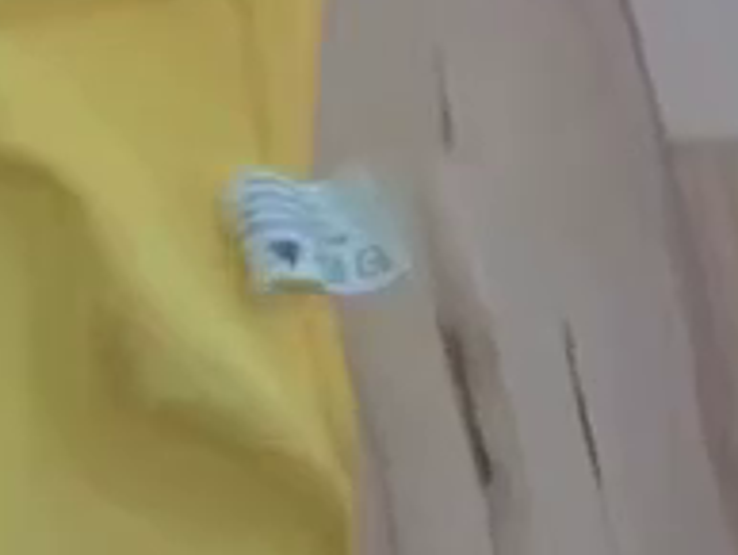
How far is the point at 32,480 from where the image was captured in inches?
6.93

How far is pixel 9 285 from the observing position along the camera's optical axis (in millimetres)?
187

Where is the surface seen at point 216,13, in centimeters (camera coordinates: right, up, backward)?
(-2.8, 4.6, -22.6)

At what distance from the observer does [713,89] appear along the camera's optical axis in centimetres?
26.8

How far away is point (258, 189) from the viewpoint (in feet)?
0.693

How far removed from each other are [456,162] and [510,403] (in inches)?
1.86

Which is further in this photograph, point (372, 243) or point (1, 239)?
point (372, 243)

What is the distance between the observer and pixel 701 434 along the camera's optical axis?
0.746ft

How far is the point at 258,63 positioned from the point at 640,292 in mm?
80

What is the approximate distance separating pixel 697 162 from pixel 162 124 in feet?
0.350

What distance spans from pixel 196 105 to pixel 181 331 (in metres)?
0.045

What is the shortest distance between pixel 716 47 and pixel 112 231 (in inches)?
5.51

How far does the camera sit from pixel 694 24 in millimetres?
275

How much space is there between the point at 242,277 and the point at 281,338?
0.040 ft

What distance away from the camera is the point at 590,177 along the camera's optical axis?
0.246 meters

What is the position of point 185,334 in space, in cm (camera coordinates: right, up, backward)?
(-2.8, -0.9, -19.0)

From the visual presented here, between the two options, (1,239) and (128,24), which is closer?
(1,239)

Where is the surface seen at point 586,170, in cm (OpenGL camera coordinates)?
(3.9, 1.9, -24.7)

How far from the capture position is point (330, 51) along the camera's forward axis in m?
0.239

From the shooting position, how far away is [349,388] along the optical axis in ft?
0.677
